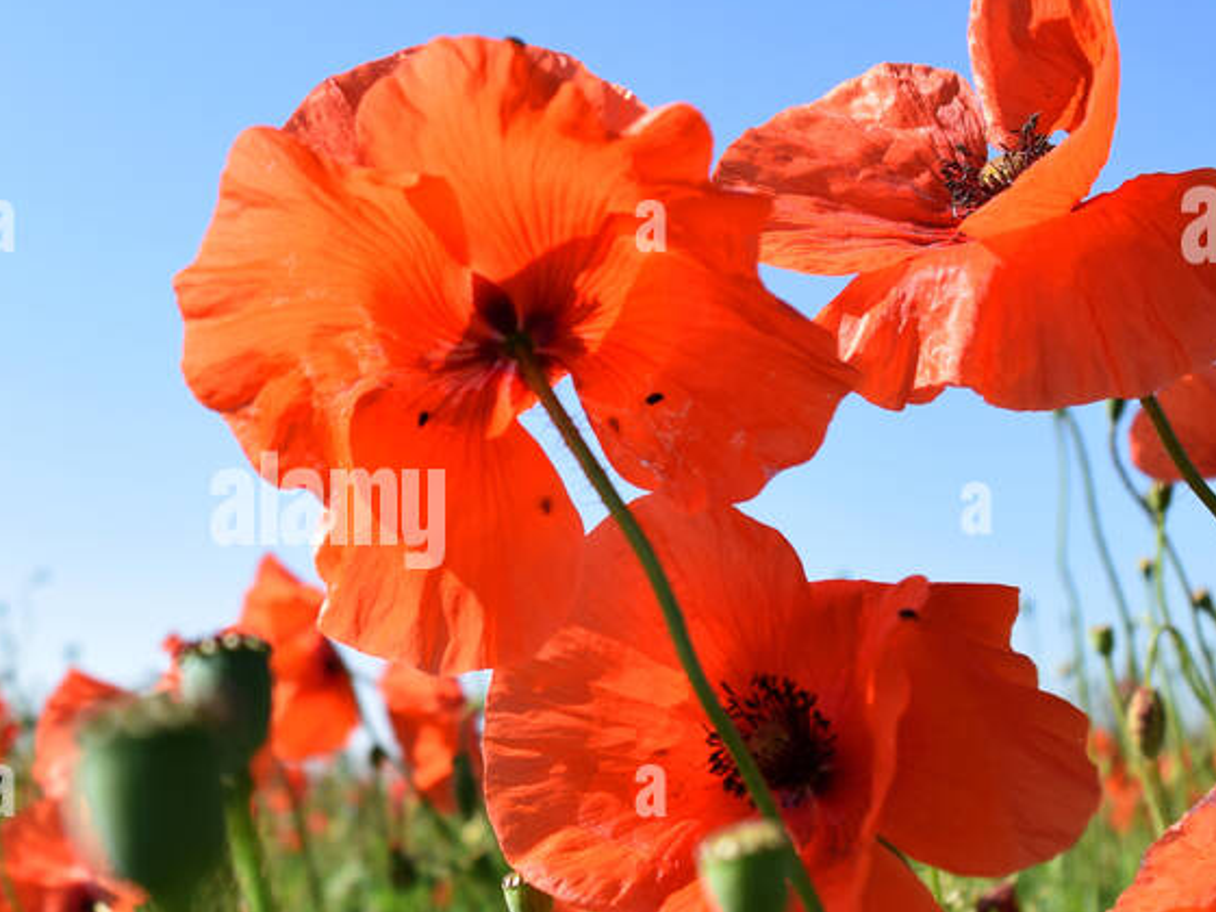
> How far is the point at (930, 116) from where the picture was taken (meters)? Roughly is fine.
0.27 m
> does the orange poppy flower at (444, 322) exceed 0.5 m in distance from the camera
no
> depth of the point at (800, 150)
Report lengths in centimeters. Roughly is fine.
26 cm
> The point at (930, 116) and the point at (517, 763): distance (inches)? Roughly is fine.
4 in
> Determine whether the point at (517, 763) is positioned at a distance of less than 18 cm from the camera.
no
